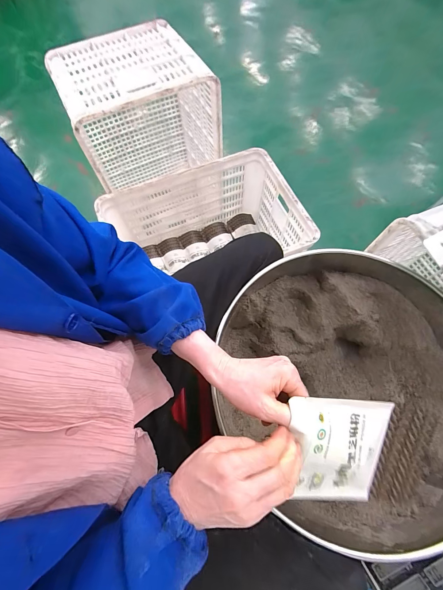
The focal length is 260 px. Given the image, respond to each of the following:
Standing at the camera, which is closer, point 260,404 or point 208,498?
point 208,498

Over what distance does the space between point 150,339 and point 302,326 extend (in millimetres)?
441

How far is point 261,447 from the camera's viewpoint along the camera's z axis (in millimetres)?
265

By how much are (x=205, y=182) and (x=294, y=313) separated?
61.5 cm

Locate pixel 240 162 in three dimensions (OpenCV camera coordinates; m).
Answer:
(0.068, -0.484, 0.962)

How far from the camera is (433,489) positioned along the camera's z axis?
47.6 cm

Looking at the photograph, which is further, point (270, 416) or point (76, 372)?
point (270, 416)

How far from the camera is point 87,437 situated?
26.0cm

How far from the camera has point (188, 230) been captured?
1.173 metres

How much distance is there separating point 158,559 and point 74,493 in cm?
10.9

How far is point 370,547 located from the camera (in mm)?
396

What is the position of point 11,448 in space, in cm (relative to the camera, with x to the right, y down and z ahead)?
(-16.3, 11.9, 20.5)

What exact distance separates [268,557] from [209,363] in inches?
10.94

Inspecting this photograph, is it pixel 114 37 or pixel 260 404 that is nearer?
pixel 260 404

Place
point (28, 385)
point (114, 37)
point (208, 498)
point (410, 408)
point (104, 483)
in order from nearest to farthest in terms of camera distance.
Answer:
point (28, 385)
point (208, 498)
point (104, 483)
point (410, 408)
point (114, 37)

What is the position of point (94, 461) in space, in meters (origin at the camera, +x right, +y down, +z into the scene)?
(-0.124, 0.163, 0.258)

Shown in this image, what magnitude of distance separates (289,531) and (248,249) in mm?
481

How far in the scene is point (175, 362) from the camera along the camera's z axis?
2.392ft

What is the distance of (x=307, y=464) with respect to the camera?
1.018 feet

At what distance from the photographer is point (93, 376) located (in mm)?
248

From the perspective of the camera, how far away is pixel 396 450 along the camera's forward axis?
14.04 inches

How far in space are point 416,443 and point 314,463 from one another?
0.156 metres

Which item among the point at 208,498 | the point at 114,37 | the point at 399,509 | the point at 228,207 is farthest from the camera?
the point at 228,207
